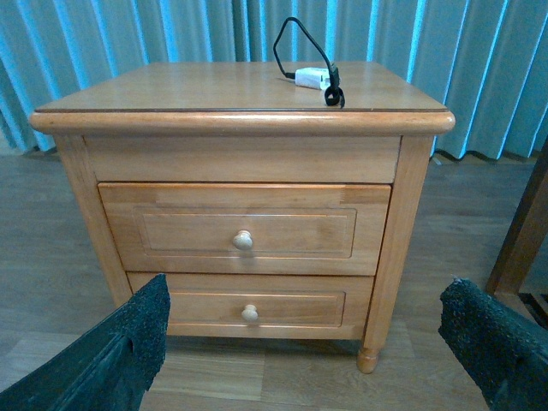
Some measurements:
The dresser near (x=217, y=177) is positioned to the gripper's left.
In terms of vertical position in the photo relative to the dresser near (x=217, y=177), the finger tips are further down.
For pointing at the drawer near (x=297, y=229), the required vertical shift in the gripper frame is down.
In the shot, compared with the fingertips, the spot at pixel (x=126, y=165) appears higher.
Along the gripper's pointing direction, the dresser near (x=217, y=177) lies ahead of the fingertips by 12.2 inches.
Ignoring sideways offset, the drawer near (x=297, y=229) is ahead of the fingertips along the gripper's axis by 11.9 inches.
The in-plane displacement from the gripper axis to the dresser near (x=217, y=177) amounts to 3.1 inches to the left and 4.2 inches down.
